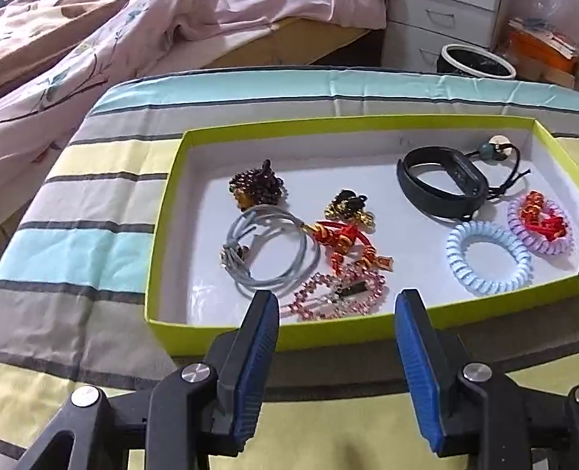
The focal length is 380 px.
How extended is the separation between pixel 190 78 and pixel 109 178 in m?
0.156

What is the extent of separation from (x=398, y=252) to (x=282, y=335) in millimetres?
91

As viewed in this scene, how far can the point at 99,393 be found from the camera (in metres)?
0.075

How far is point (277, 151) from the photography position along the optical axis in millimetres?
267

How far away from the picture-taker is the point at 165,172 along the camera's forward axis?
27.3 centimetres

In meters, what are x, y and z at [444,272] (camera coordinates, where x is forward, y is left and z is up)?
(0.204, -0.088, -0.022)

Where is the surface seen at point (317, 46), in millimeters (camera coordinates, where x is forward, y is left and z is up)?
(1001, -71, 545)

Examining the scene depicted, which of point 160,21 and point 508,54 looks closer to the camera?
point 160,21

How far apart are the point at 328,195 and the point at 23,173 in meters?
0.532

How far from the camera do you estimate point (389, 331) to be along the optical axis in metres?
0.171

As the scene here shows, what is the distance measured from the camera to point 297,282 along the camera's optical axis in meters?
0.205

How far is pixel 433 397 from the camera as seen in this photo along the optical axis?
0.241 ft

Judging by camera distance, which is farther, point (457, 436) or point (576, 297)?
point (576, 297)

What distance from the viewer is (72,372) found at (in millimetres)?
168

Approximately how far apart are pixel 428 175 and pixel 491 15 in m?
1.071

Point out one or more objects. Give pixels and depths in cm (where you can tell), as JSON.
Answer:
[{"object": "black wristband", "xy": [439, 183]}, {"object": "cloth", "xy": [109, 165], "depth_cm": 28.0}, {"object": "pale blue coil band", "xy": [487, 257]}, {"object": "lime-green-rimmed white tray", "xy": [574, 175], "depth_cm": 21.8}]

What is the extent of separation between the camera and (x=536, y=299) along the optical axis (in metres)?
0.171

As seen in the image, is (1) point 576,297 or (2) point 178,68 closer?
(1) point 576,297
